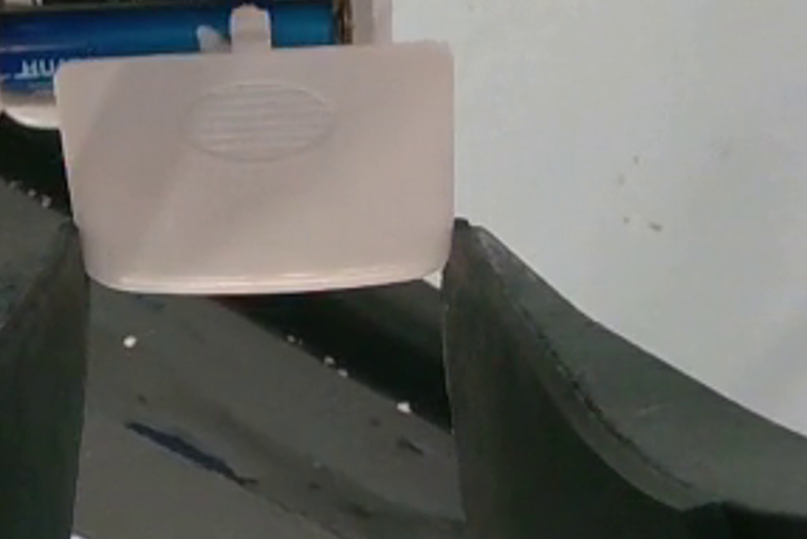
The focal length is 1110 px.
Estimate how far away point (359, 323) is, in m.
0.351
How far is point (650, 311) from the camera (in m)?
0.338
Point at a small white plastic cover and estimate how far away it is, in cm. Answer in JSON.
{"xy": [249, 170], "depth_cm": 13.2}
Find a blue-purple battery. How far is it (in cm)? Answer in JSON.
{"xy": [35, 43], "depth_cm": 13.0}
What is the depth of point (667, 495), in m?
0.060
